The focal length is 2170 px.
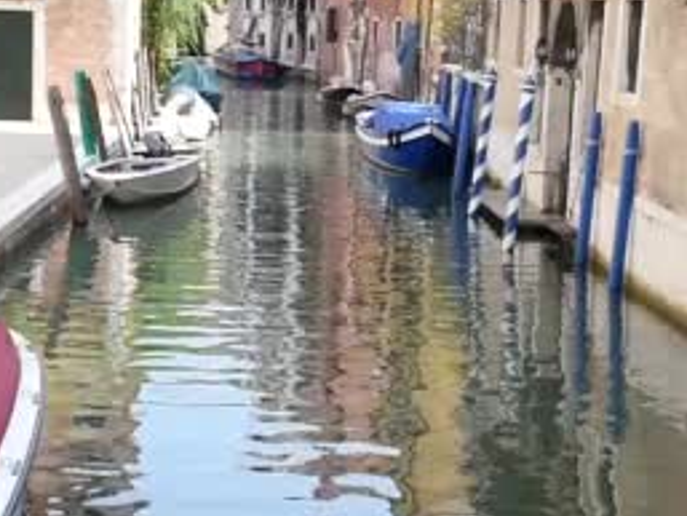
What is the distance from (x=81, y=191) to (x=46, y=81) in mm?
9548

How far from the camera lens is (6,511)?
7.95 meters

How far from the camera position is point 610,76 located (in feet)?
62.8

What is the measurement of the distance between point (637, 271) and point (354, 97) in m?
25.8

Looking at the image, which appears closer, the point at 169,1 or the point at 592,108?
the point at 592,108

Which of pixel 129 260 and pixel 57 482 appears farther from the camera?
pixel 129 260

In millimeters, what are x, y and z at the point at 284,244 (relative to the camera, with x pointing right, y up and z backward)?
(-566, 129, -21014)

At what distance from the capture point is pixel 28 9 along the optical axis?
31.1 metres

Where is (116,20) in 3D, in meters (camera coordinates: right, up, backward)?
(-3.30, 3.46, -31.81)

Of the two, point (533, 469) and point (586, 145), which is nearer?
point (533, 469)

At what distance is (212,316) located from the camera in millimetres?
16315

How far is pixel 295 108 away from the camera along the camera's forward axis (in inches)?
1813

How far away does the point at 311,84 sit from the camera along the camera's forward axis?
58.3 meters

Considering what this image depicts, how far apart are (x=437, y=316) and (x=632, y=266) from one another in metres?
1.87

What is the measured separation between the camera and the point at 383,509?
10406mm

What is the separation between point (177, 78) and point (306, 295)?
22287 mm

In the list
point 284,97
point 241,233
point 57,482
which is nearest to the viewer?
point 57,482

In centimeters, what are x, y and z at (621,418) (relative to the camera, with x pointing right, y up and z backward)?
(165, -95, -1281)

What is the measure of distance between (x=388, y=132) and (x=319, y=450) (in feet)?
59.8

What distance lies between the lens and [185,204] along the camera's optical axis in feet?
80.0

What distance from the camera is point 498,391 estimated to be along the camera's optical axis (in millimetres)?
13562

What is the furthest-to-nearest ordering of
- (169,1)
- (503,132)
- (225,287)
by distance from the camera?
(169,1), (503,132), (225,287)

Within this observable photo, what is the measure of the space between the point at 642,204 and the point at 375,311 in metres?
2.31
